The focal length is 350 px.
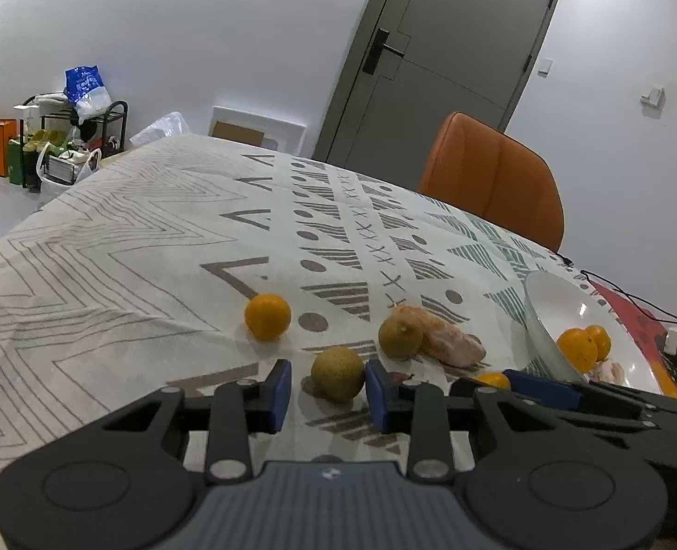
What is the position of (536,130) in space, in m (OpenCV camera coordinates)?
(0.939, -0.691, 1.343)

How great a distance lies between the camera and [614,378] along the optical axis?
23.5cm

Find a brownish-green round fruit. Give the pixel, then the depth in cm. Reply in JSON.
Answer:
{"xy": [337, 373], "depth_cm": 15.2}

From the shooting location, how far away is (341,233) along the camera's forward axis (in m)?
0.315

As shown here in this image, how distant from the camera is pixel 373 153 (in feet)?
5.386

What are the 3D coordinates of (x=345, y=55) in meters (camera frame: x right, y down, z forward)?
(0.039, -1.009, 1.360)

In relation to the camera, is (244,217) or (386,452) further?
(244,217)

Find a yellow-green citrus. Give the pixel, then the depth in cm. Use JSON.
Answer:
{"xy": [400, 338], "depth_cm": 19.9}

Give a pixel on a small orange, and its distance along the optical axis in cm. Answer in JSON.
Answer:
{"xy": [267, 316], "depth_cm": 17.8}

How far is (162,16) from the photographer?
113.7 centimetres

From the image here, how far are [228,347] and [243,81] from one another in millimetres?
1591

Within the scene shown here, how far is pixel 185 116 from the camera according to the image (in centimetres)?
144.4

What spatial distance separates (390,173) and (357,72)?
542 millimetres

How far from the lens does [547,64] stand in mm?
1247

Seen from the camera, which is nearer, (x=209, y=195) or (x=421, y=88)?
(x=209, y=195)

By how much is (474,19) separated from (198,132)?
4.846 feet

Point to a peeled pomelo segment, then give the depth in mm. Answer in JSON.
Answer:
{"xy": [450, 343], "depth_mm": 214}

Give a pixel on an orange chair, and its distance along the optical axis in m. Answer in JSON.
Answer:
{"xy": [492, 180], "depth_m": 0.784}

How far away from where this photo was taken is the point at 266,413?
3.68 inches

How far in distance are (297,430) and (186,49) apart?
1.738 meters

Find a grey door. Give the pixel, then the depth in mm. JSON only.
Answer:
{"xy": [431, 69], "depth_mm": 1405}

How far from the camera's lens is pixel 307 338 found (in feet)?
0.649

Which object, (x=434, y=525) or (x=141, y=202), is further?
(x=141, y=202)
